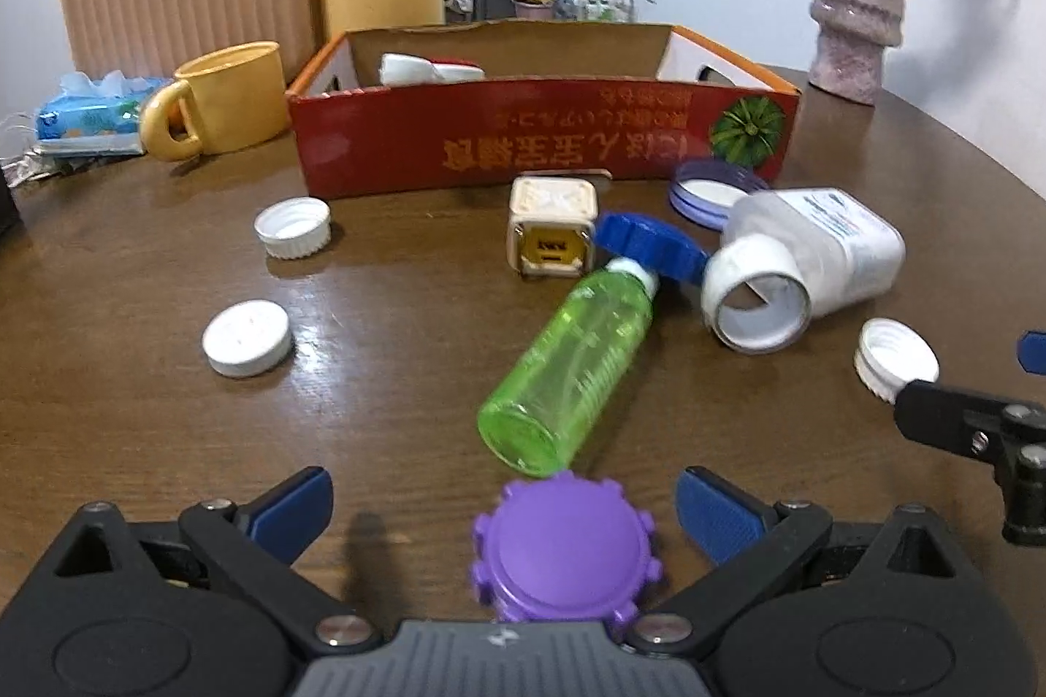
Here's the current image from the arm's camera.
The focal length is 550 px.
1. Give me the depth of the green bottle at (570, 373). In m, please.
0.177 metres.
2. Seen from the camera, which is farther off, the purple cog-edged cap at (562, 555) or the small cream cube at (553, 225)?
The small cream cube.
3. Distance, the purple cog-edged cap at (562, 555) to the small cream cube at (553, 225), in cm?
15.6 centimetres.
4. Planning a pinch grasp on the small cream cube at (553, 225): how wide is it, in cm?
3.9 centimetres.
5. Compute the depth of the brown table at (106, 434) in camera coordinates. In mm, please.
184 millimetres.
